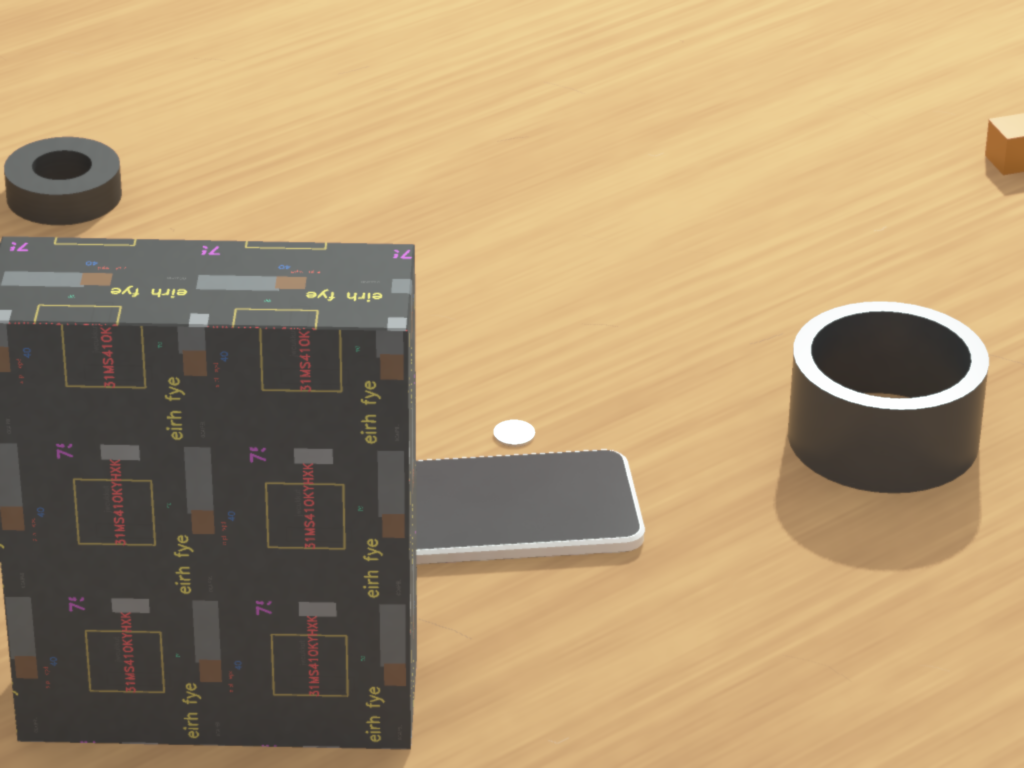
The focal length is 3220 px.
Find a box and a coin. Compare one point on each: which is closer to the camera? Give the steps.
Box: at (209, 491), depth ~ 127.5 cm
Coin: at (514, 433), depth ~ 153.9 cm
Compare the depths: 127.5 < 153.9
Answer: box
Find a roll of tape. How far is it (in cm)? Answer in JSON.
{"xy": [63, 180], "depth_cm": 169.9}
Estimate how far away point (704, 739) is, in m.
1.357
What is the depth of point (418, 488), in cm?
149.0
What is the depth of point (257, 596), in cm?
130.4
